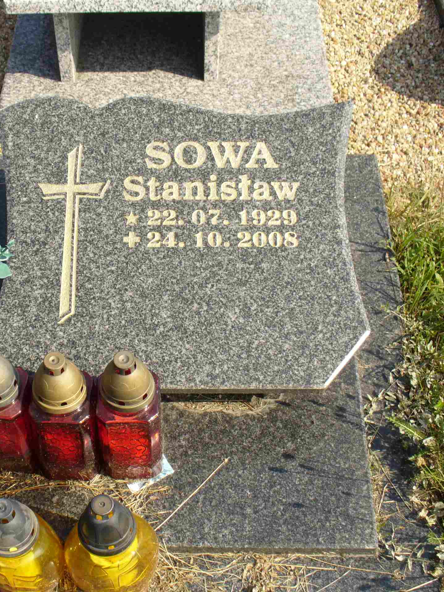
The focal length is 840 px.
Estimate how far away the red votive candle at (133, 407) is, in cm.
123.1
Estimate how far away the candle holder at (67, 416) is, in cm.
123.4
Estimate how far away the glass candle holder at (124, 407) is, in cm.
123.1
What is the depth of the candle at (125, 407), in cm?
123.1
